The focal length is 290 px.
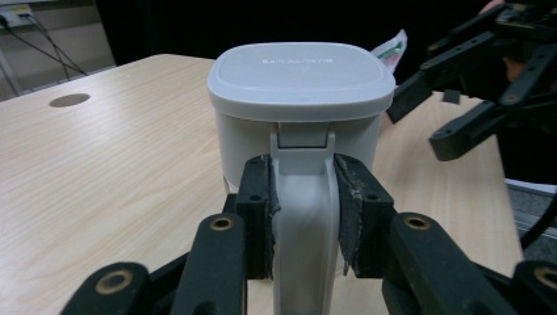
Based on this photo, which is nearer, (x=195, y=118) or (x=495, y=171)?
(x=495, y=171)

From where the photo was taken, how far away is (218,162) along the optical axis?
0.264 m

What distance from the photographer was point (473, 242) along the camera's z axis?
18.4cm

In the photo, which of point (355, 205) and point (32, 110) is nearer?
point (355, 205)

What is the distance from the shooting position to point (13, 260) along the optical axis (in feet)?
0.585

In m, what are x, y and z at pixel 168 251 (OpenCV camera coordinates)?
(-0.070, 0.060, 0.182)

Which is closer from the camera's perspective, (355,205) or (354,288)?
(355,205)

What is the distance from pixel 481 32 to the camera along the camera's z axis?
0.223 metres

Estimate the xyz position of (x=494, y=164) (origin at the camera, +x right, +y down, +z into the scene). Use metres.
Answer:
(0.194, 0.006, 0.255)

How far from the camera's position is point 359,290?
0.158 metres

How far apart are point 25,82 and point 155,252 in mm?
1737

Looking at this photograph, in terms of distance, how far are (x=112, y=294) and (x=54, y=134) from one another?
34.6 cm

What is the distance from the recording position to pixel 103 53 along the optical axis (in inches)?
63.86

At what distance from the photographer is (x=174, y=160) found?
26.8 centimetres

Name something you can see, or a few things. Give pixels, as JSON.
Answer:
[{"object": "jar", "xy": [298, 112]}]

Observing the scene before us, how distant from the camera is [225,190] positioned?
230mm

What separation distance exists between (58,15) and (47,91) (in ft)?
4.457
